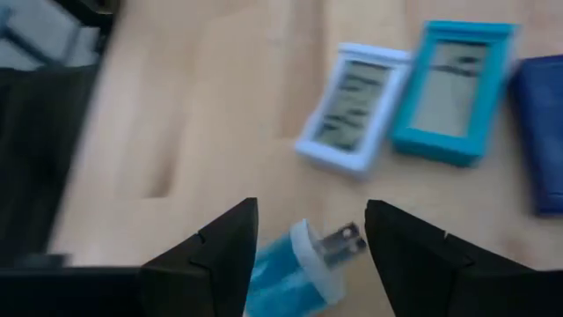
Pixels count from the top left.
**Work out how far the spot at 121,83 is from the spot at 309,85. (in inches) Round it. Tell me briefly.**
Somewhere around 6 in.

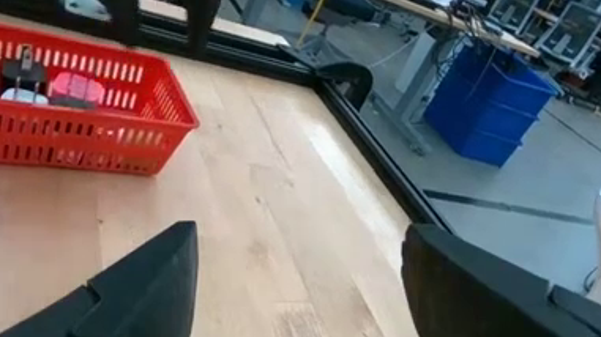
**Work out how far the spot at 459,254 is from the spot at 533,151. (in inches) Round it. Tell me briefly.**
Somewhere around 164 in.

